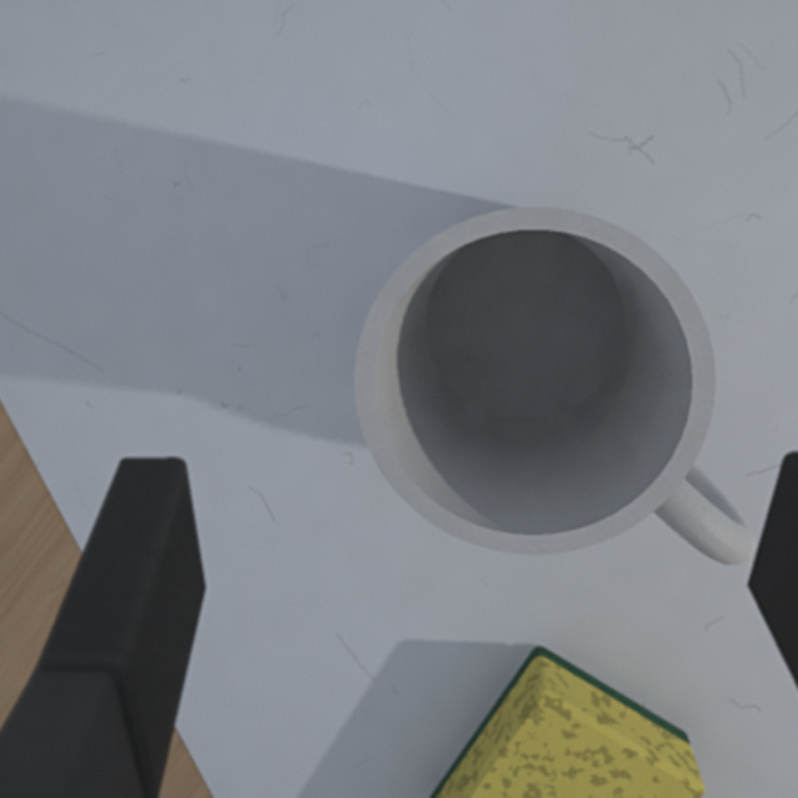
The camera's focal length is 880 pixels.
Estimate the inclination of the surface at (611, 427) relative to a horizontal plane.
89 degrees
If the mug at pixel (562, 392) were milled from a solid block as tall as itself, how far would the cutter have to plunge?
9.2cm
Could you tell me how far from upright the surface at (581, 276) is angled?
90 degrees
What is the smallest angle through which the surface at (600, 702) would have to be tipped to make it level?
89 degrees
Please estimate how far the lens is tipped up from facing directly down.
15 degrees
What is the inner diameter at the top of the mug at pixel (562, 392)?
6.4cm
